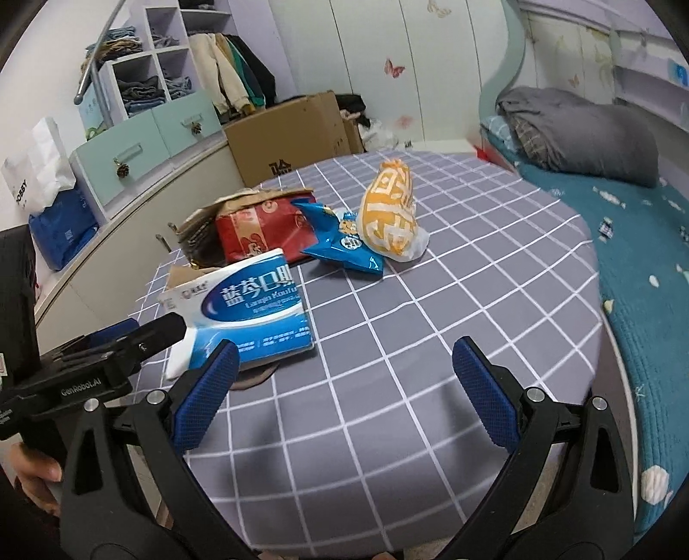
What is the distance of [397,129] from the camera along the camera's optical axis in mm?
1500

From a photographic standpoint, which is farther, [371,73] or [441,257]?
[371,73]

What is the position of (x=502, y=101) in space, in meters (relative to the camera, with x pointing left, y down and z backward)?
(-0.882, -0.929, -1.089)

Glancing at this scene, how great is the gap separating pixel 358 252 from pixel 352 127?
4.174 feet

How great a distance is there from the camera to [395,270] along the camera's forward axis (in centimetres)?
22.2

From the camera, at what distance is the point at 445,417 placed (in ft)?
0.400

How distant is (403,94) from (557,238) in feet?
5.032

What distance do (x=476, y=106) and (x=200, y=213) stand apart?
1.674 metres

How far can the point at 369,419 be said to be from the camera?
133 mm

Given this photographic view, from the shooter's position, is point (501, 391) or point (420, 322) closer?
point (501, 391)

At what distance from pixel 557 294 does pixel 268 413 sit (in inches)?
8.80

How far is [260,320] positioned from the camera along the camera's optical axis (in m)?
0.193

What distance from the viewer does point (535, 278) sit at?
0.173 m

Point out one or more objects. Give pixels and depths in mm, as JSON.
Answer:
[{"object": "box", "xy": [253, 310], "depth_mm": 197}, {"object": "orange bag", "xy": [389, 215], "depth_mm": 216}]

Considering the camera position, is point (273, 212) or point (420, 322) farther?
point (273, 212)

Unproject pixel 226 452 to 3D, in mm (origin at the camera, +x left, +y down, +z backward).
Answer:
(78, 121, -128)

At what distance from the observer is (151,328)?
0.393 feet

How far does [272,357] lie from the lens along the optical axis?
0.165 meters
